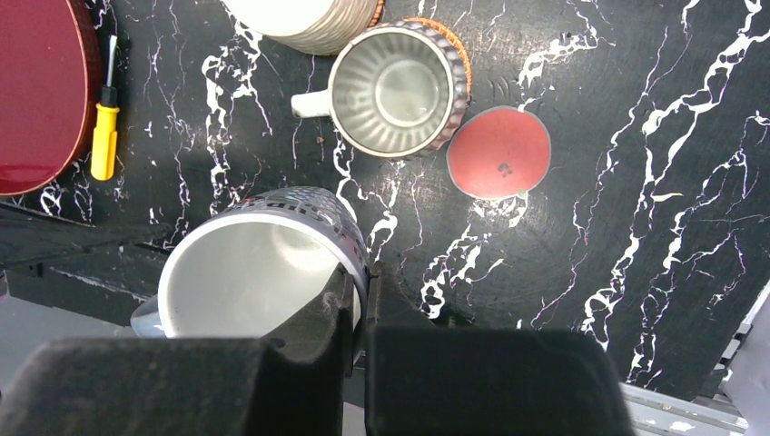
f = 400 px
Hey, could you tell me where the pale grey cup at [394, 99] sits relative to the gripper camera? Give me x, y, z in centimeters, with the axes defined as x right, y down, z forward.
(0.7, -10.4, 33.4)
